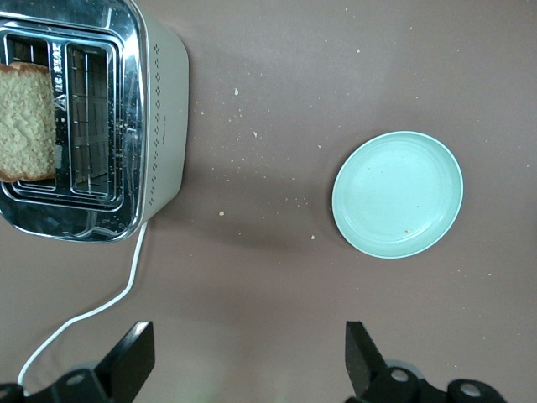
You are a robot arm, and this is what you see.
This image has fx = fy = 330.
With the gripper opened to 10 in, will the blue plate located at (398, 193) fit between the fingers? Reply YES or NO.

YES.

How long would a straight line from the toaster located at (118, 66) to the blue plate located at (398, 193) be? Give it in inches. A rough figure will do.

About 16 in.

